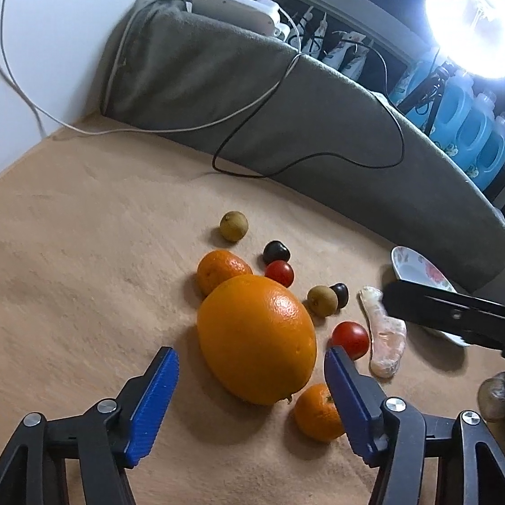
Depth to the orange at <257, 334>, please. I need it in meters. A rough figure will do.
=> About 0.13 m.
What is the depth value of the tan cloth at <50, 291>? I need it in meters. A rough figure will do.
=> Roughly 0.14 m.
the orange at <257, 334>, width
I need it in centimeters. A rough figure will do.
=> 6 cm
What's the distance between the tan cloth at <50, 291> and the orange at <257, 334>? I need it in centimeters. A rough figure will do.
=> I'd say 13 cm.
